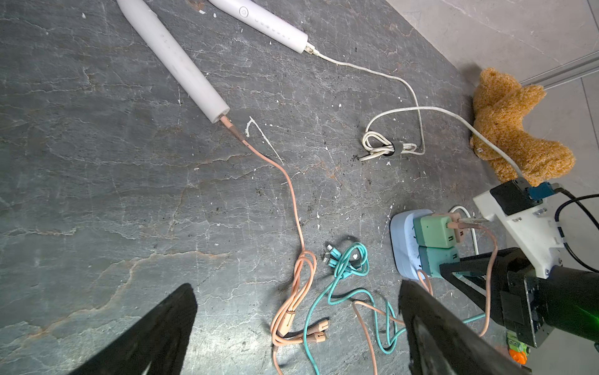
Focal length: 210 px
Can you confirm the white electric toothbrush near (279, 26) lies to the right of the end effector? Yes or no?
No
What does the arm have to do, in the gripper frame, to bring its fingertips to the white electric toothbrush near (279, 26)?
2.5 cm left / 13.1 cm up / 26.5 cm forward
